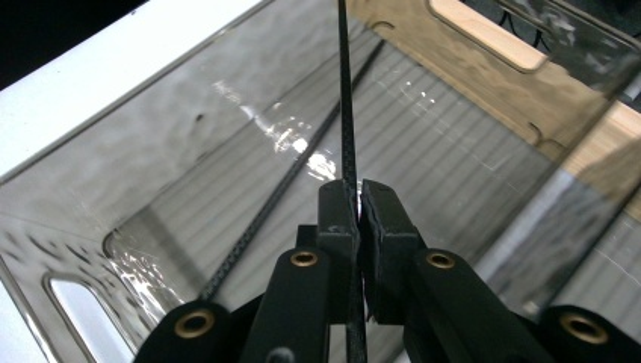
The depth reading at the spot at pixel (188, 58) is 159mm.
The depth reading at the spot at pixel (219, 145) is 222mm.
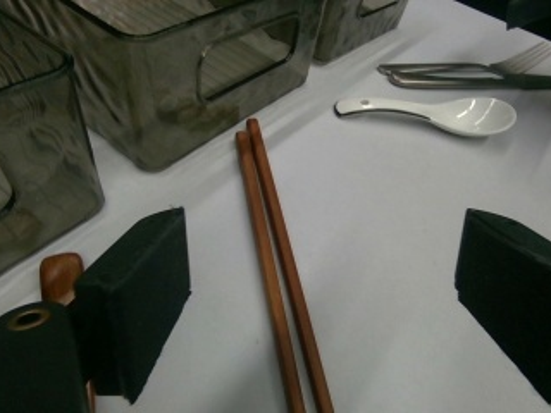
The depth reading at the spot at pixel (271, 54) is 292mm.
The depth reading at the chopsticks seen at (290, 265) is 179mm.
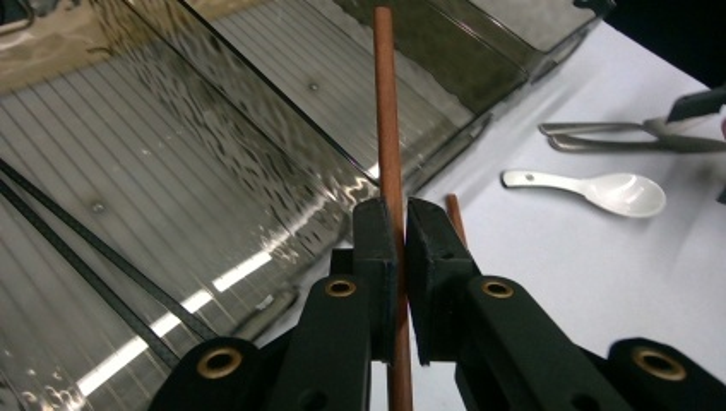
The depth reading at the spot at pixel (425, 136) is 309mm.
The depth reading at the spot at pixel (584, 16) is 359mm.
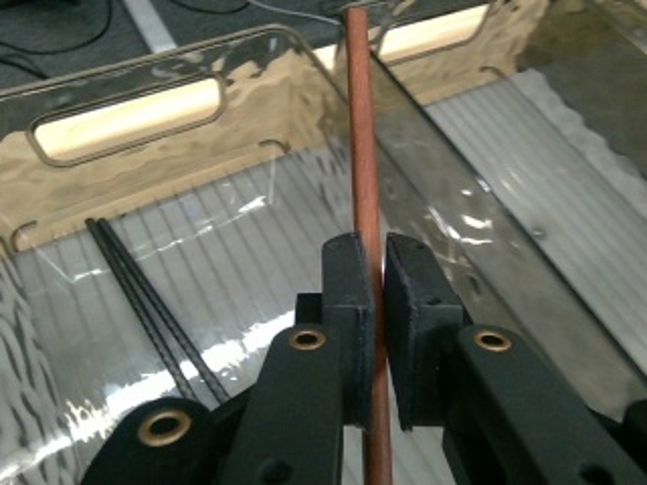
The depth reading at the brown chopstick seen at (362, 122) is 130mm.
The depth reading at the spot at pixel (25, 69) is 1150mm.
